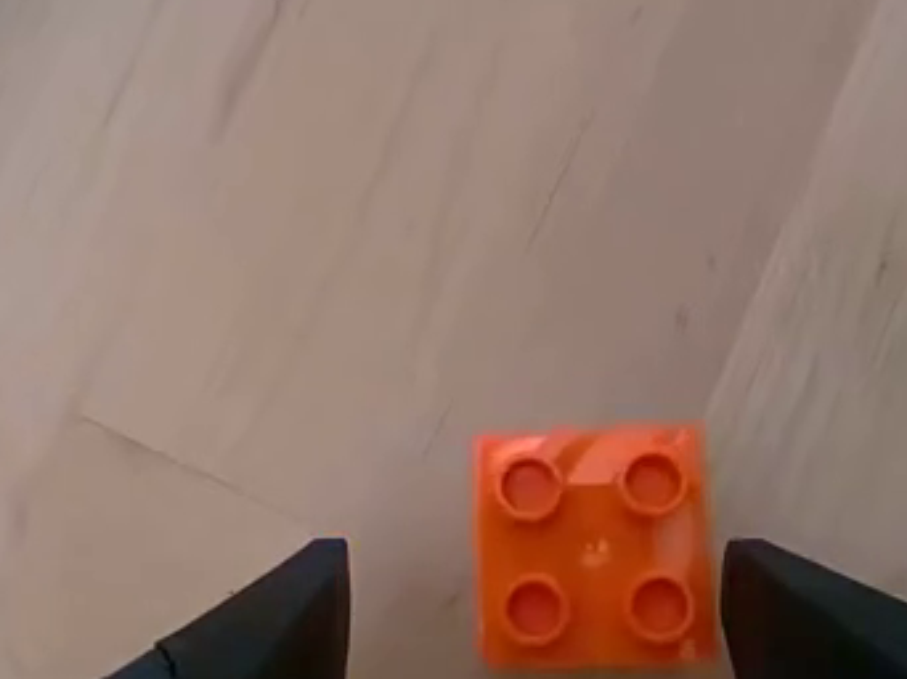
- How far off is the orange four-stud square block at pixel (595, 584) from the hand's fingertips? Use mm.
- 9 millimeters
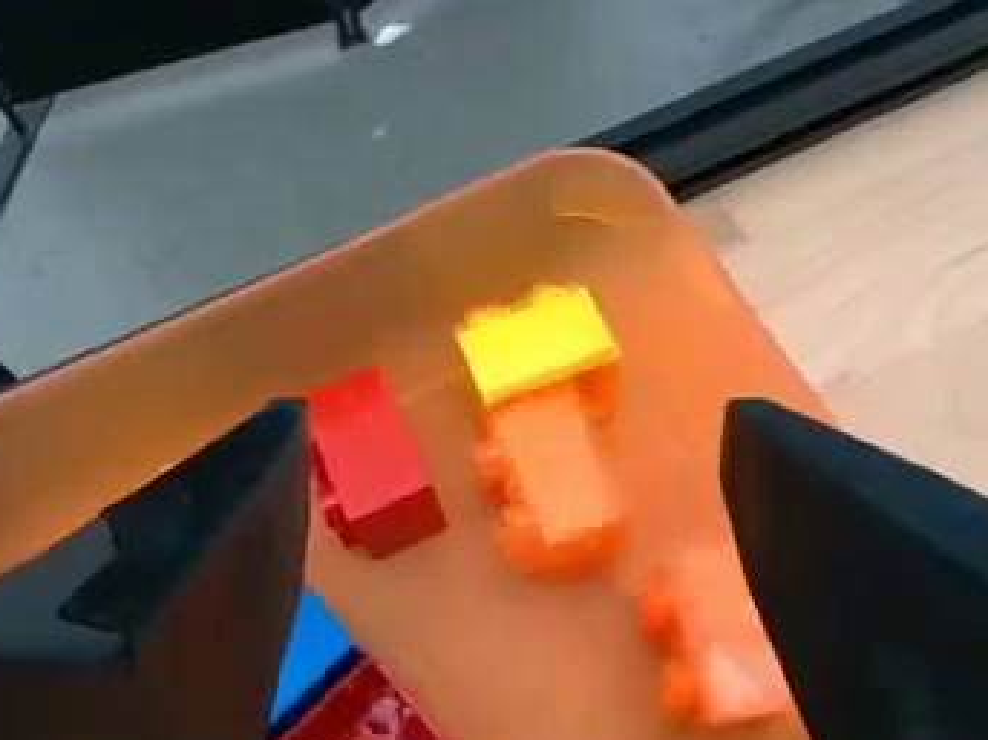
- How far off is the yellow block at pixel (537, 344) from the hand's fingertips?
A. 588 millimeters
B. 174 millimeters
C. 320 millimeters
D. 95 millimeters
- D.
